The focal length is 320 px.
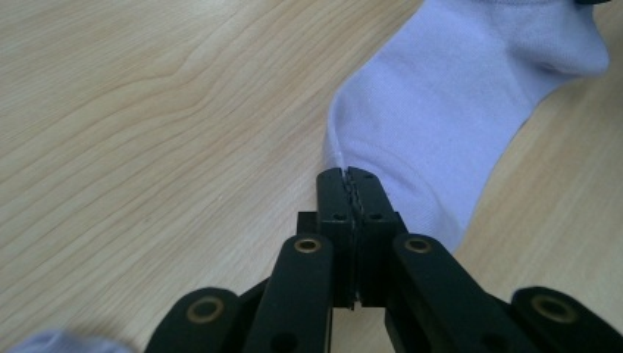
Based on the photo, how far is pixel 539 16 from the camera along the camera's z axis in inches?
6.02

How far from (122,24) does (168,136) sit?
8.4 centimetres

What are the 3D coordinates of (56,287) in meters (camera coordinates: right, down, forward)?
(-0.101, 0.044, 0.125)

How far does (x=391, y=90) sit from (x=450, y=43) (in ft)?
0.143

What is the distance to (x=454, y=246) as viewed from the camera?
140 millimetres

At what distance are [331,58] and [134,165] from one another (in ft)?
0.388

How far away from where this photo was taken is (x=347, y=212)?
3.20 inches

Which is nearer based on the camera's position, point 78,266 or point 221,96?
point 78,266

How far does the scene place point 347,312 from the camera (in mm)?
125

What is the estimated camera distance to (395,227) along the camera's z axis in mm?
76

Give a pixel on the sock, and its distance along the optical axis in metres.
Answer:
(457,96), 0.164 metres

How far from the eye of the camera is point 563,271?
0.462 feet

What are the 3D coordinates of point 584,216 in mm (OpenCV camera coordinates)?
(131, 19, 152)

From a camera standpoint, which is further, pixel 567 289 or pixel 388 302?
pixel 567 289

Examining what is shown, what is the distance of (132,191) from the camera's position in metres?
0.143

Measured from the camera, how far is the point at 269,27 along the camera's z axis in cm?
19.0

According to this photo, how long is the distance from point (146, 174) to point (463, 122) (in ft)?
0.505

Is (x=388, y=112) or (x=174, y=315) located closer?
(x=174, y=315)
